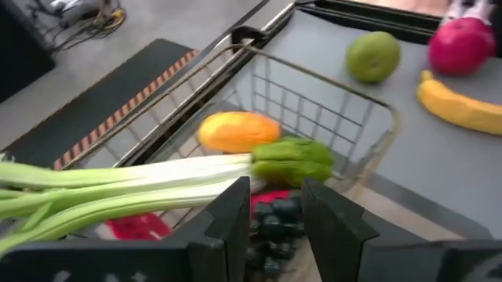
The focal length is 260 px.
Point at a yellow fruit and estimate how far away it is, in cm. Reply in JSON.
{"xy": [474, 114], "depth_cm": 32.8}
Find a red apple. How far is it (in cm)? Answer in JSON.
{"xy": [463, 40], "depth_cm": 36.6}
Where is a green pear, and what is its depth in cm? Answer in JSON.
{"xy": [373, 51], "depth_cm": 37.7}
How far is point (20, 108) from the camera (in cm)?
184.3
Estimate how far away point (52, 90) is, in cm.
192.5
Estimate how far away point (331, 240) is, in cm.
7.4
